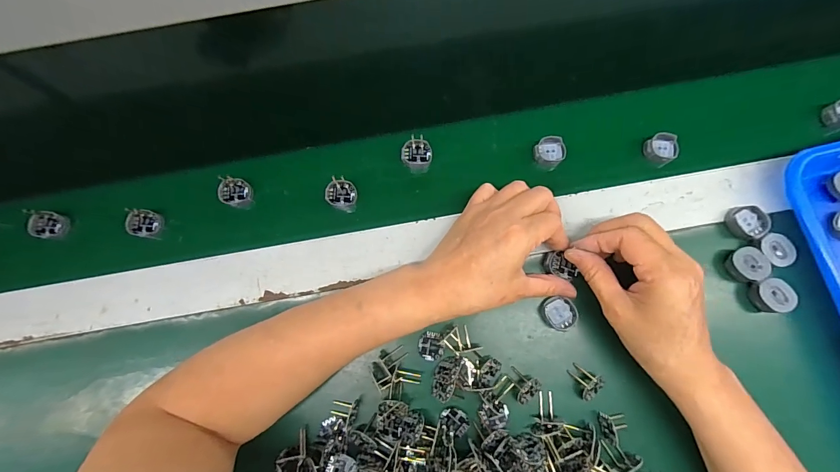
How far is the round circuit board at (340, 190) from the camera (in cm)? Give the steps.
Edges: (324, 193), (357, 193)
Real size ≈ 3.2 cm
Size in pixels = 357 − 324 = 33 px
Focal length ≈ 370 px
Depth = focal length × real size ÷ size in pixels = 370 × 3.2 ÷ 33 = 35.9 cm
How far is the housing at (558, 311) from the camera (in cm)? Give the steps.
Edges: (539, 313), (578, 313)
Real size ≈ 3.4 cm
Size in pixels = 578 − 539 = 39 px
Depth = focal length × real size ÷ size in pixels = 370 × 3.4 ÷ 39 = 32.3 cm
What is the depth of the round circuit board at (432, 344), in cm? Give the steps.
Edges: (431, 330), (431, 361)
Real size ≈ 2.7 cm
Size in pixels = 361 − 330 = 31 px
Depth = focal length × real size ÷ size in pixels = 370 × 2.7 ÷ 31 = 32.2 cm
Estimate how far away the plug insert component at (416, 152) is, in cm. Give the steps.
Edges: (400, 151), (432, 151)
Real size ≈ 3.1 cm
Size in pixels = 432 − 400 = 32 px
Depth = focal length × real size ÷ size in pixels = 370 × 3.1 ÷ 32 = 35.8 cm
